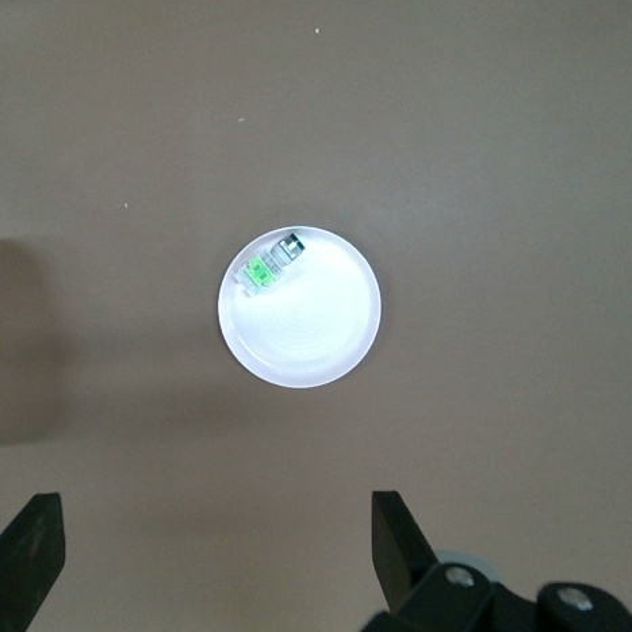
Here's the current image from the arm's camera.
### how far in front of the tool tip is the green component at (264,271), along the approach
16.9 inches.

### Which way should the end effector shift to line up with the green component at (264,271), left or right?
Right.

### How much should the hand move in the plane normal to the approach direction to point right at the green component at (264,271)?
1.1 inches to the right, 2.1 inches up.

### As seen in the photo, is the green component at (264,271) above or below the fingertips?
Above.

